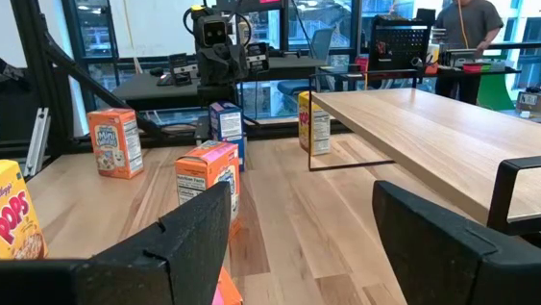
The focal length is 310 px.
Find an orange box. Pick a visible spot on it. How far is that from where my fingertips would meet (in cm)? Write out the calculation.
Where the fingertips would meet: pixel (307, 193), depth: about 10.9 cm
Orange box: pixel (112, 125), depth: about 54.3 cm
Forward = object depth - fingertip depth = 54.3 - 10.9 = 43.4 cm
Right of the fingertips: about -29.8 cm
Down from the fingertips: about -4.4 cm
Straight-line distance = sqrt(forward^2 + right^2 + down^2) = sqrt(43.4^2 + (-29.8)^2 + (-4.4)^2) = 52.8 cm
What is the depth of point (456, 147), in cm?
28.6
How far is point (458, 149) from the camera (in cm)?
28.0
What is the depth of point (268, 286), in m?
0.324
